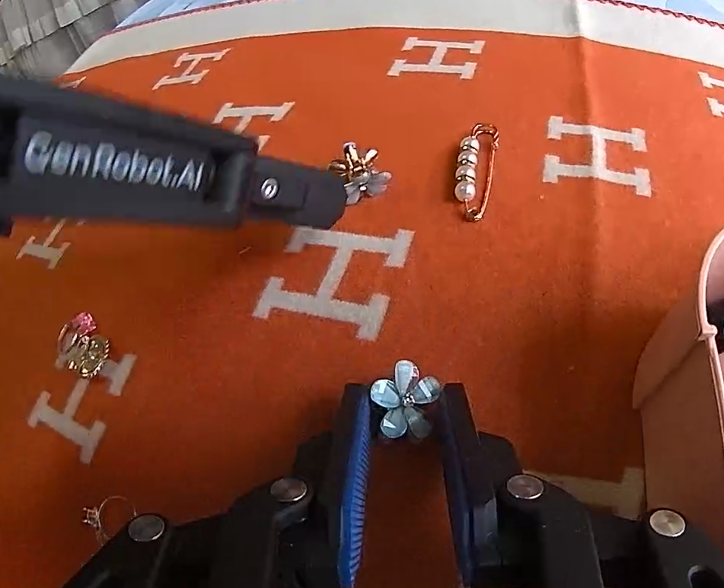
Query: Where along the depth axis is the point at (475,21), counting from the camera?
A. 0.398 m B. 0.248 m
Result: B. 0.248 m
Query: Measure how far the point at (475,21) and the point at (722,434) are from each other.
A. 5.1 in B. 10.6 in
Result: B. 10.6 in
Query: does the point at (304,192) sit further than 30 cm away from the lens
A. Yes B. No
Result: B. No
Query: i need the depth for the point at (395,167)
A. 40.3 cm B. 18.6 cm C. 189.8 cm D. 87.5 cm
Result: B. 18.6 cm
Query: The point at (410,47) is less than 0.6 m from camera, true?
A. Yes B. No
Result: A. Yes
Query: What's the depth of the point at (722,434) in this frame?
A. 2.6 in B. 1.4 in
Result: A. 2.6 in
